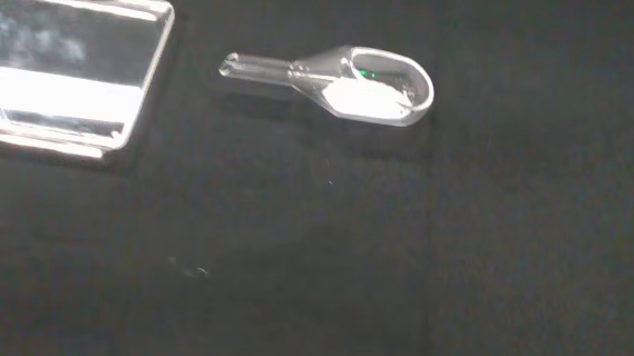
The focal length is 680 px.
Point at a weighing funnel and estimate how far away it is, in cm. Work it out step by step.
Pixel: (357, 85)
Edges: (221, 64), (433, 94)
Size in the image = sqrt((433 - 221)**2 + (94 - 64)**2) = 214 px
Physical size ~ 11.1 cm
Distance = focal length * physical size / size in the image = 680 * 11.1 / 214 = 35.3 cm
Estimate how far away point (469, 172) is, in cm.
33.8
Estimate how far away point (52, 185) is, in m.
0.309
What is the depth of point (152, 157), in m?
0.323
